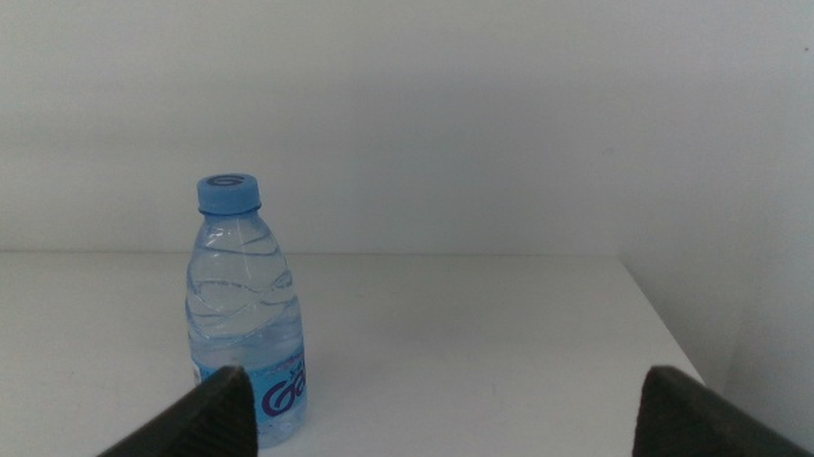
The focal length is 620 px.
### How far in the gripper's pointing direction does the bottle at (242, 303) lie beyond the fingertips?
21.0 centimeters or so.

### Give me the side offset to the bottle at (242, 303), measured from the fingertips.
10.0 centimeters left or so.

